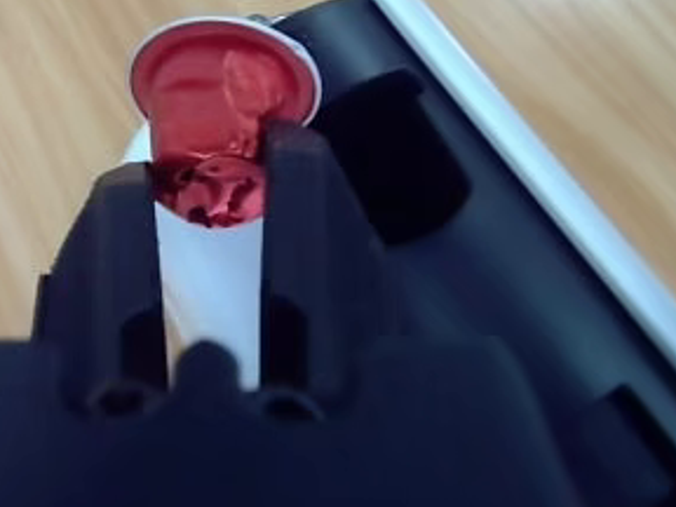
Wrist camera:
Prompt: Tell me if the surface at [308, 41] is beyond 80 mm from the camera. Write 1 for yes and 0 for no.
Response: 1

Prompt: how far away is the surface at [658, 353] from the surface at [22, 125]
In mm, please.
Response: I'd say 331 mm.

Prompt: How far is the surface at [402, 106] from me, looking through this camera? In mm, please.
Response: The surface at [402, 106] sits about 161 mm away.

